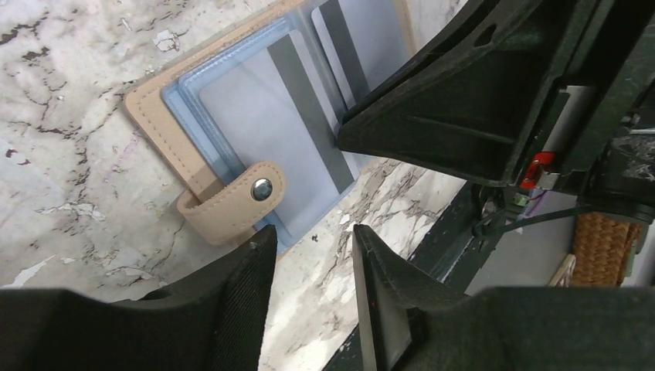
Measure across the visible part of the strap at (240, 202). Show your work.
Physical span: about 4.1 cm
Opposite edges: (189, 222), (285, 185)
Span in the image = sqrt((285 - 189)^2 + (222 - 185)^2) = 103 px
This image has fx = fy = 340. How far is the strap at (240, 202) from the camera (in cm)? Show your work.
Depth = focal length * physical span / span in the image = 340 * 4.1 / 103 = 13.5 cm
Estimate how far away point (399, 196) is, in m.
0.246
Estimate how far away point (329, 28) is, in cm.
16.3
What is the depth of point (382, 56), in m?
0.192
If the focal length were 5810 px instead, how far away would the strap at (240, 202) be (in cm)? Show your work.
Depth = focal length * physical span / span in the image = 5810 * 4.1 / 103 = 231.3 cm
